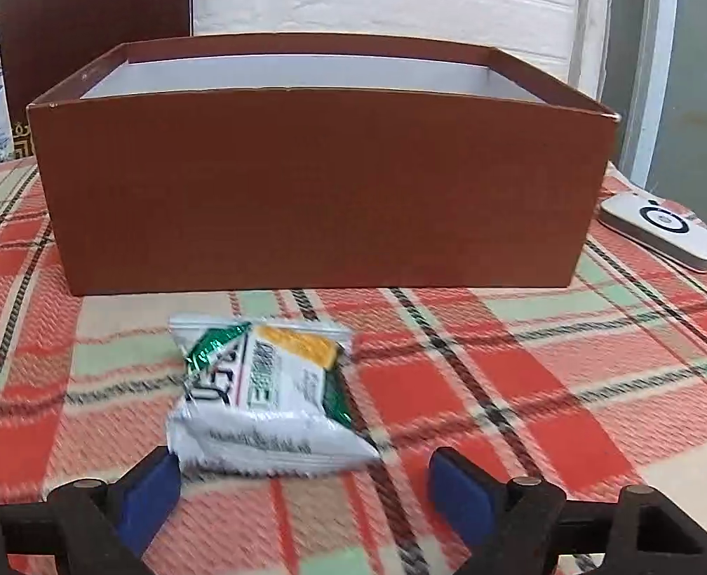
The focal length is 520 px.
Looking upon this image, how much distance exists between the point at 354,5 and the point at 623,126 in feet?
1.429

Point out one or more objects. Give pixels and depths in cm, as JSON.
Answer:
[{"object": "white remote", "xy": [662, 229], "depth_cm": 32.9}, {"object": "open brown box", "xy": [322, 191], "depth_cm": 23.7}, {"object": "plaid cloth", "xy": [616, 401], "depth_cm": 19.6}]

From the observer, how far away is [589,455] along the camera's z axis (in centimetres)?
16.9

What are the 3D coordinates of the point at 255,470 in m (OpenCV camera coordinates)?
(-0.030, 0.056, 0.152)

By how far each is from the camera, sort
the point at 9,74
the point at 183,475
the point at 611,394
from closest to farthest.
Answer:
the point at 183,475 → the point at 611,394 → the point at 9,74

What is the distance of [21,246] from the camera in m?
0.296

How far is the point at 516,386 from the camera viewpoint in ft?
0.669

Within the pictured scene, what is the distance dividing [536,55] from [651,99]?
197 millimetres

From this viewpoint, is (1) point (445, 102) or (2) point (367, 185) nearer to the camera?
(1) point (445, 102)

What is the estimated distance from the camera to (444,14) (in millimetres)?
554

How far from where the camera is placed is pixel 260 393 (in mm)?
150

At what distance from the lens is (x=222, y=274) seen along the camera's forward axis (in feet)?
0.843

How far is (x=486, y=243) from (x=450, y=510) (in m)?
0.166

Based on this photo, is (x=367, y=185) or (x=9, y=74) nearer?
(x=367, y=185)

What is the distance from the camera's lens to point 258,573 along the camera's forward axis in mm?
124

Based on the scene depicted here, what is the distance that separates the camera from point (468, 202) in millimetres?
250

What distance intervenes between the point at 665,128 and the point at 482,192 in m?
0.640

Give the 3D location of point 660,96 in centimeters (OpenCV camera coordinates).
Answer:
(45.3, -28.7, 63.3)
